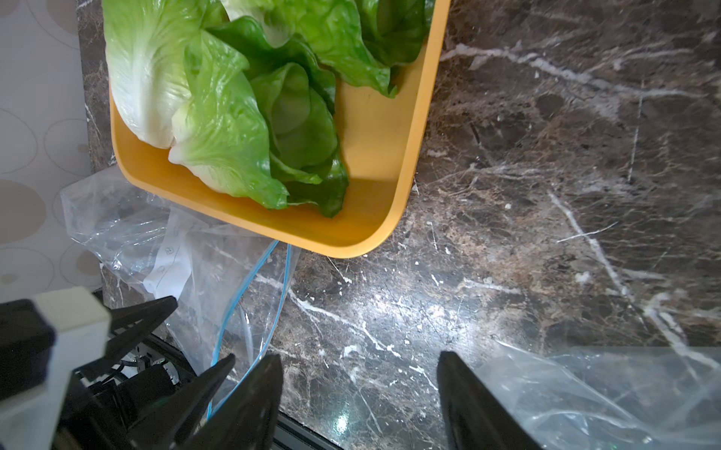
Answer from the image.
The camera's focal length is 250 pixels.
**From the viewpoint of someone looking out from the camera, is the leaf seen at [221, 146] on their right or left?**
left

**From the middle of the image, which direction, left or right, should a sideways sweep go so that it meets the leaf seen at [221, 146] on its way to the border?**
left

